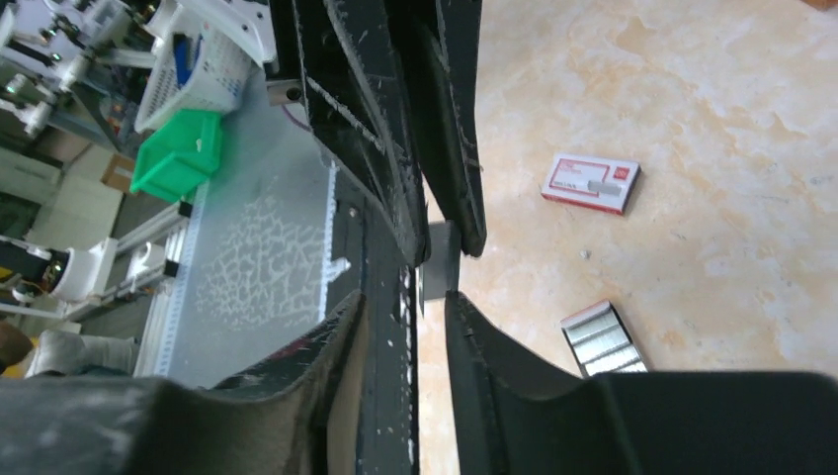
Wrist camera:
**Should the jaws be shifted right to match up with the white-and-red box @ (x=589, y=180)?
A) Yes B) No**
A) Yes

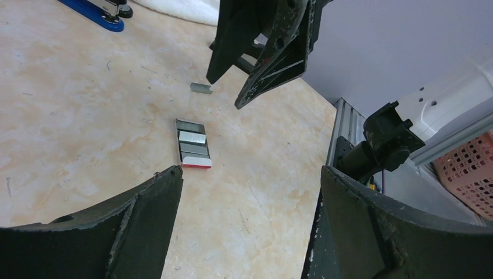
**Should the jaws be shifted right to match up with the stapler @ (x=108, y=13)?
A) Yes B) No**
B) No

